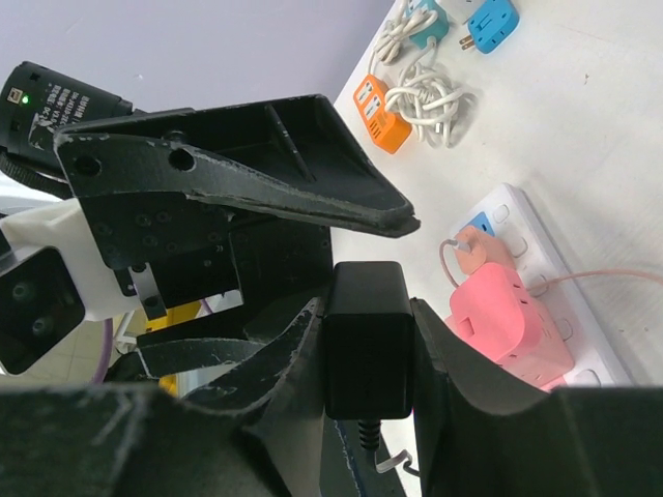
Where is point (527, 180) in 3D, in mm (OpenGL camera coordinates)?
(192, 67, -423)

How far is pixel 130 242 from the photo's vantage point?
0.209 m

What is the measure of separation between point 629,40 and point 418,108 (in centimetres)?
22.6

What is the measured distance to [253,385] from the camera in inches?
3.05

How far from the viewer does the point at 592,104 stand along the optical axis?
0.387 metres

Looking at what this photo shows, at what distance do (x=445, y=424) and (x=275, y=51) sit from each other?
0.868 metres

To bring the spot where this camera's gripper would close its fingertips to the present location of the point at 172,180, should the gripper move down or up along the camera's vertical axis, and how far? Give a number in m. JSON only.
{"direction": "up", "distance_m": 0.040}

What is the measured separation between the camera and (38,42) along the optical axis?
0.737m

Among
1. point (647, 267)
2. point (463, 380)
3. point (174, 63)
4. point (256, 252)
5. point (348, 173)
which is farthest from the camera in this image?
point (174, 63)

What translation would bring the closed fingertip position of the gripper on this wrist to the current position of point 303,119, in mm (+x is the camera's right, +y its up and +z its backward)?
(-24, 68, -30)

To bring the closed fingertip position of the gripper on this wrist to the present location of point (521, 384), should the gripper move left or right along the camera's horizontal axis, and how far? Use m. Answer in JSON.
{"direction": "right", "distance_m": 0.019}

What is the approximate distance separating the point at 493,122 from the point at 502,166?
62mm

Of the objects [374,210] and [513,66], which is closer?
[374,210]

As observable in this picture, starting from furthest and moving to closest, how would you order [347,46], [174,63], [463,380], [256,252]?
[347,46] → [174,63] → [256,252] → [463,380]

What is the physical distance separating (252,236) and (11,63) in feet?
2.496

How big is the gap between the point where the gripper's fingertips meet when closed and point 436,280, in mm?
353

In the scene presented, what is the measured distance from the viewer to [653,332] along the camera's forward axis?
0.293 metres

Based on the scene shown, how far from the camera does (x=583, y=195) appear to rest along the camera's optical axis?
368mm

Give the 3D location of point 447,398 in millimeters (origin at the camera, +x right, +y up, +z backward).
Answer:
(19, -24, -71)

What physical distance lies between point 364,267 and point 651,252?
0.903 feet

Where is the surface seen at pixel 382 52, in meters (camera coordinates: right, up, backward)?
(0.079, 0.304, -0.685)

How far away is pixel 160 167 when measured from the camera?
0.160 metres

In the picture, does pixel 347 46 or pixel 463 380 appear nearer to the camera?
pixel 463 380

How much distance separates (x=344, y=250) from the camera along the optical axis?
2.179 feet

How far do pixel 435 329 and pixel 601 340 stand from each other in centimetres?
26.8

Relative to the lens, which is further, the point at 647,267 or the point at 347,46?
the point at 347,46

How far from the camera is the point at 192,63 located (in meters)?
0.811
